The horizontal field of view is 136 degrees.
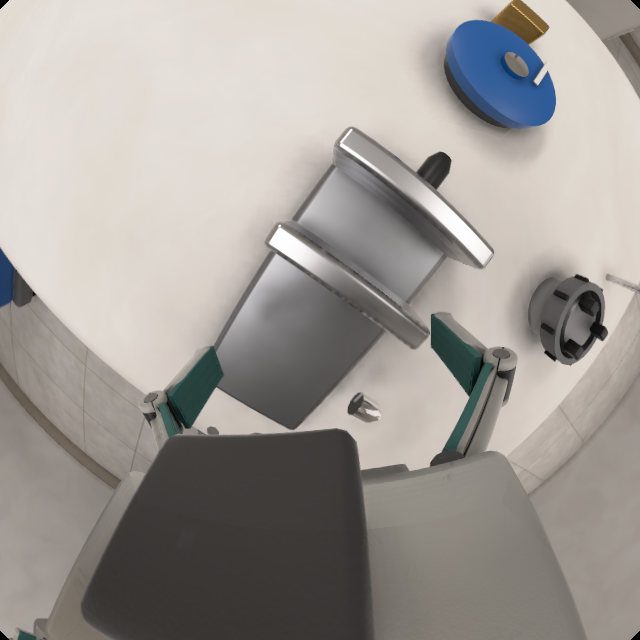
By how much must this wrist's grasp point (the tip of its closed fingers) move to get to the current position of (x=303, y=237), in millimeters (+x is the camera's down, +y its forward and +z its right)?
(-67, -14, -11)

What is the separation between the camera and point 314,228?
0.21 m

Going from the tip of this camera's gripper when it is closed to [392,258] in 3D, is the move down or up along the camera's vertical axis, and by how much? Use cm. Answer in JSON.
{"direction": "up", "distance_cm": 6.9}

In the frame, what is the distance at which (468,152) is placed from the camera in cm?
19.6

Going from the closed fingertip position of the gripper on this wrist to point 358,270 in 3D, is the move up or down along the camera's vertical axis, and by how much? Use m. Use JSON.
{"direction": "up", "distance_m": 0.052}

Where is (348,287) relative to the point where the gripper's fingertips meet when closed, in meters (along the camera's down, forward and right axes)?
(-0.038, -0.005, 0.017)

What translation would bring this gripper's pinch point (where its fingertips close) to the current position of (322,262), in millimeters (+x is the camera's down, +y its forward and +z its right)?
(-52, -11, 1)

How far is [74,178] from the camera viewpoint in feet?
0.66

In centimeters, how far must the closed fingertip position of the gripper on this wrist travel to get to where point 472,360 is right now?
9.4

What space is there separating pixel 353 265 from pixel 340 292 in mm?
34

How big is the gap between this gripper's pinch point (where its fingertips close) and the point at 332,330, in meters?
0.07

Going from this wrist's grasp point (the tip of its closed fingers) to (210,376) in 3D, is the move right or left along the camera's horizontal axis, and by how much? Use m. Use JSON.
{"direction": "left", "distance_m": 0.071}

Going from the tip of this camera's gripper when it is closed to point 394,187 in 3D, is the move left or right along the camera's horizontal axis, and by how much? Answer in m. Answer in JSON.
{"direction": "right", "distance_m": 0.044}

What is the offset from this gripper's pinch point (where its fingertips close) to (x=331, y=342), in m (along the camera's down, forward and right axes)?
(0.003, 0.076, 0.010)

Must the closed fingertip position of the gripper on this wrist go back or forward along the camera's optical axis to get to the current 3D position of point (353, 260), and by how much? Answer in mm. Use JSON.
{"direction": "forward", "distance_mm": 47}

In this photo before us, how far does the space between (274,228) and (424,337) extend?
12.3 cm

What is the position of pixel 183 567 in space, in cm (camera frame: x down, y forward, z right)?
(2.5, 1.6, -1.4)

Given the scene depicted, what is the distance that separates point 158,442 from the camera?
0.10 metres

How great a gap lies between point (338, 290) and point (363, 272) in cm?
3.9

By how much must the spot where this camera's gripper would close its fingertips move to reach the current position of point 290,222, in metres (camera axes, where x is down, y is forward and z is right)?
(-0.083, 0.001, -0.021)
